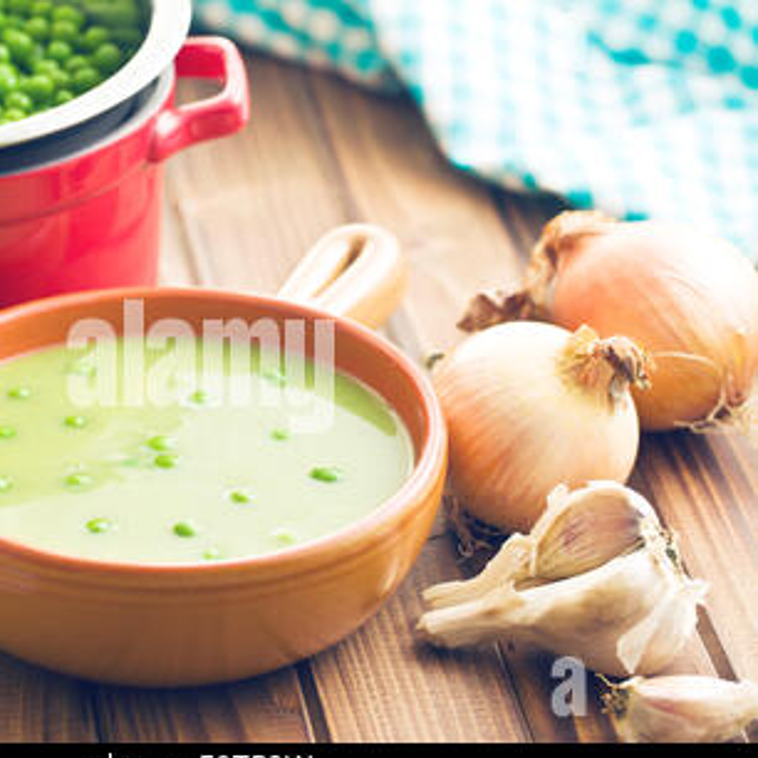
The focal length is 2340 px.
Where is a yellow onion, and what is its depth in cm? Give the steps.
Position in the image: (536, 417)
Opposite edges: (449, 479), (635, 345)
Size in the image = sqrt((635 - 449)**2 + (479 - 345)**2) = 229 px
Actual size ~ 6.6 cm
Depth = focal length * actual size / size in the image = 2340 * 6.6 / 229 = 67.4 cm
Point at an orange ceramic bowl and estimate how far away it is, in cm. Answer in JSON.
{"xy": [159, 595], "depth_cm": 59.2}
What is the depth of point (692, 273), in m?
0.715
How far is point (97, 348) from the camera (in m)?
0.701
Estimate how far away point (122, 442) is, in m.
0.663
